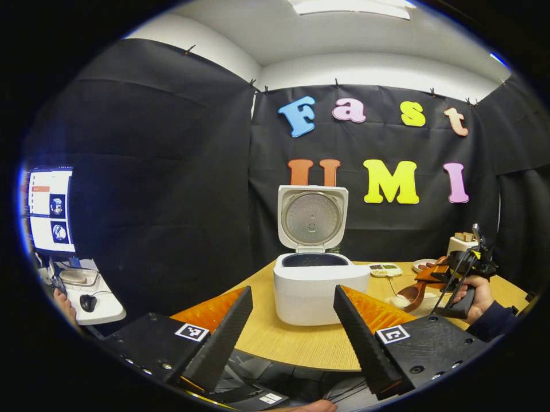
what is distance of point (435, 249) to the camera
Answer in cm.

75.7 cm

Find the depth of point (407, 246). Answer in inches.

33.2 in

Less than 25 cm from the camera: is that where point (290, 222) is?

no

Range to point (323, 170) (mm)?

1055 mm

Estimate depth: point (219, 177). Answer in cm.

96.9 cm

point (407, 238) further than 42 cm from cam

yes

